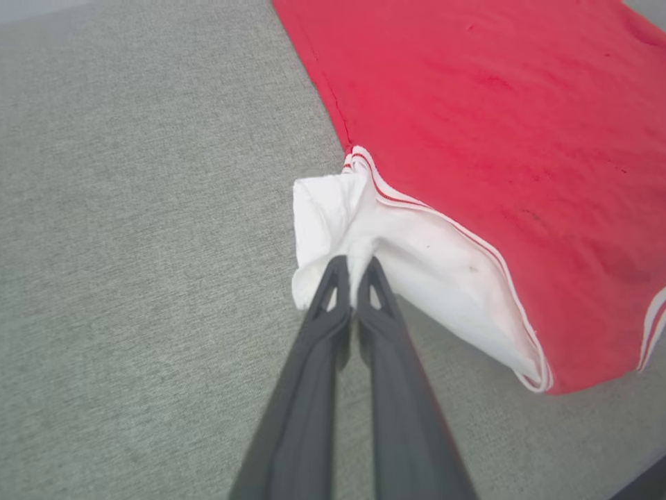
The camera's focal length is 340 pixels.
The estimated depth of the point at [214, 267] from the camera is 19.0 cm.
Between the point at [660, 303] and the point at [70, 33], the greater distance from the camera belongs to the point at [70, 33].
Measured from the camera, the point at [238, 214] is 20.1 cm away.
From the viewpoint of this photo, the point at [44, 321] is 18.3 cm away.
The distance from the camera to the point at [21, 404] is 16.9 cm.
